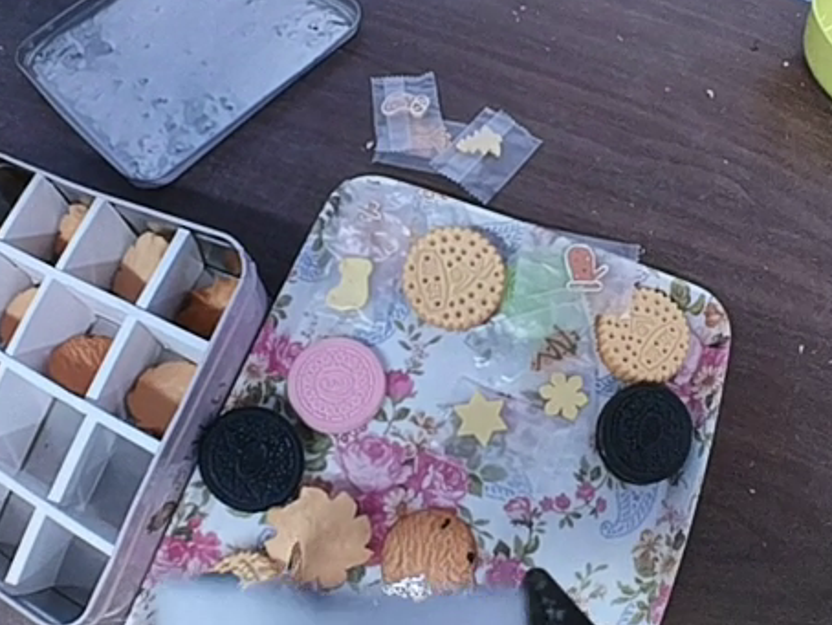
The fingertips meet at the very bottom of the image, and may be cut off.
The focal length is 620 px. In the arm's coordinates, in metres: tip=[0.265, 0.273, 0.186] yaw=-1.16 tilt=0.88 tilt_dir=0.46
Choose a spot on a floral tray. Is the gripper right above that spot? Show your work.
Floral tray: at (534, 492)
Going straight down, the gripper lands at: (399, 575)
Gap right in the picture ≈ 0.060 m
Gap up in the picture ≈ 0.033 m
Picture right, in the arm's axes = (cos(yaw), sin(yaw)) = (cos(-1.16), sin(-1.16)) = (0.399, -0.917)
Picture up, in the arm's axes = (-sin(yaw), cos(yaw)) = (0.917, 0.399)
Move = gap right × picture right + gap up × picture up = 0.060 × (0.399, -0.917) + 0.033 × (0.917, 0.399) = (0.054, -0.042) m
Goal = tip + move = (0.265, 0.273) + (0.054, -0.042) = (0.319, 0.231) m
Length of the move = √(0.054² + (-0.042)²) = 0.068 m
Lined up (within 0.02 m)? 0.068 ≥ 0.02, so no
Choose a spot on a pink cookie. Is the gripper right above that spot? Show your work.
Pink cookie: at (336, 378)
Going straight down, the gripper lands at: (399, 575)
Gap right in the picture ≈ -0.026 m
Gap up in the picture ≈ 0.088 m
Picture right, in the arm's axes = (cos(yaw), sin(yaw)) = (cos(-1.16), sin(-1.16)) = (0.399, -0.917)
Picture up, in the arm's axes = (-sin(yaw), cos(yaw)) = (0.917, 0.399)
Move = gap right × picture right + gap up × picture up = -0.026 × (0.399, -0.917) + 0.088 × (0.917, 0.399) = (0.070, 0.059) m
Goal = tip + move = (0.265, 0.273) + (0.070, 0.059) = (0.335, 0.332) m
Length of the move = √(0.070² + 0.059²) = 0.092 m
Lined up (within 0.02 m)? 0.092 ≥ 0.02, so no
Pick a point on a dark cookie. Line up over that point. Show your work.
Dark cookie: at (250, 451)
Going straight down, the gripper lands at: (399, 575)
Gap right in the picture ≈ -0.061 m
Gap up in the picture ≈ 0.053 m
Picture right, in the arm's axes = (cos(yaw), sin(yaw)) = (cos(-1.16), sin(-1.16)) = (0.399, -0.917)
Picture up, in the arm's axes = (-sin(yaw), cos(yaw)) = (0.917, 0.399)
Move = gap right × picture right + gap up × picture up = -0.061 × (0.399, -0.917) + 0.053 × (0.917, 0.399) = (0.024, 0.077) m
Goal = tip + move = (0.265, 0.273) + (0.024, 0.077) = (0.289, 0.350) m
Length of the move = √(0.024² + 0.077²) = 0.081 m
Already lined up (within 0.02 m)? 0.081 ≥ 0.02, so no
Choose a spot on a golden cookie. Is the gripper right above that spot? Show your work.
Golden cookie: at (453, 277)
Going straight down, the gripper lands at: (399, 575)
Gap right in the picture ≈ 0.028 m
Gap up in the picture ≈ 0.130 m
Picture right, in the arm's axes = (cos(yaw), sin(yaw)) = (cos(-1.16), sin(-1.16)) = (0.399, -0.917)
Picture up, in the arm's axes = (-sin(yaw), cos(yaw)) = (0.917, 0.399)
Move = gap right × picture right + gap up × picture up = 0.028 × (0.399, -0.917) + 0.130 × (0.917, 0.399) = (0.130, 0.026) m
Goal = tip + move = (0.265, 0.273) + (0.130, 0.026) = (0.395, 0.299) m
Length of the move = √(0.130² + 0.026²) = 0.133 m
Lined up (within 0.02 m)? 0.133 ≥ 0.02, so no
